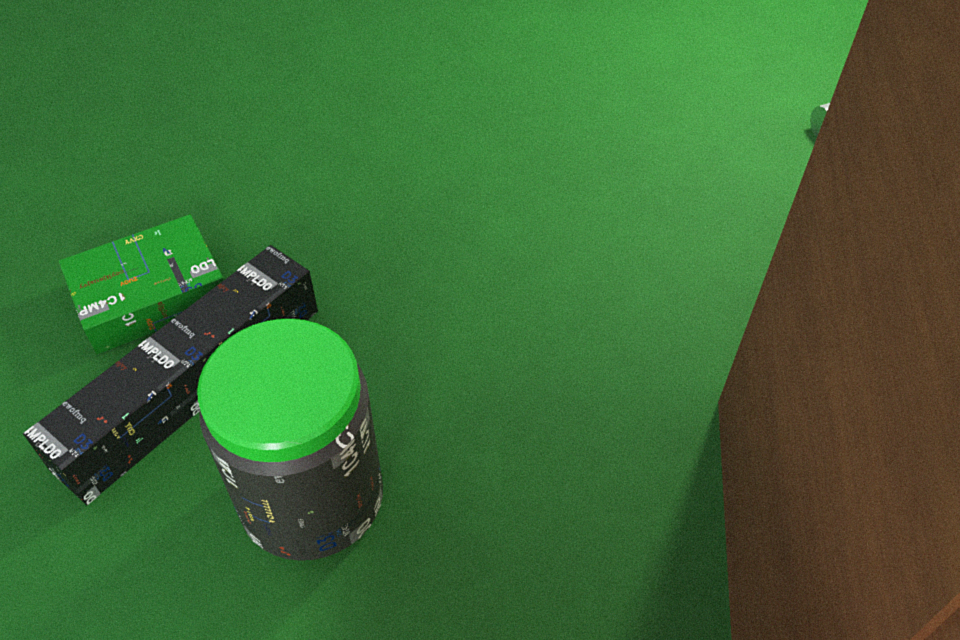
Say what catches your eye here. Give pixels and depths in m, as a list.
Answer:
- box [163,377]: 0.528 m

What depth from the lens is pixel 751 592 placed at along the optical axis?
1.464 feet

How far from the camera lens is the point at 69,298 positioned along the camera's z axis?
0.620 metres

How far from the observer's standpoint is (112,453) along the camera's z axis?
51.8cm

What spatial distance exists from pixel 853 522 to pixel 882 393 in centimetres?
4.8

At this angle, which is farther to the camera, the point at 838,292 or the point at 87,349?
the point at 87,349

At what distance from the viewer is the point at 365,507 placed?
49.1 cm

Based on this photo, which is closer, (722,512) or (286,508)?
(286,508)

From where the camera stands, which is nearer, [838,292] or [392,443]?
[838,292]

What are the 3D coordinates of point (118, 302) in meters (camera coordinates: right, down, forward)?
(-0.230, -0.011, 0.583)

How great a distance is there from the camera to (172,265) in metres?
0.603

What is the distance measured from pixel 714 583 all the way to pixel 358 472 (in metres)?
0.202

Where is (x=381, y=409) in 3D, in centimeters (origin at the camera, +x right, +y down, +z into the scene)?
(-6.1, 5.5, 56.6)

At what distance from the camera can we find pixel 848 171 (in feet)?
1.175

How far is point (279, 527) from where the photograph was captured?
0.467 m

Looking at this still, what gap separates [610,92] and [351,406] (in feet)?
1.433

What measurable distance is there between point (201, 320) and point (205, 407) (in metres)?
0.142

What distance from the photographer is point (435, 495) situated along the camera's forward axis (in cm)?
52.9
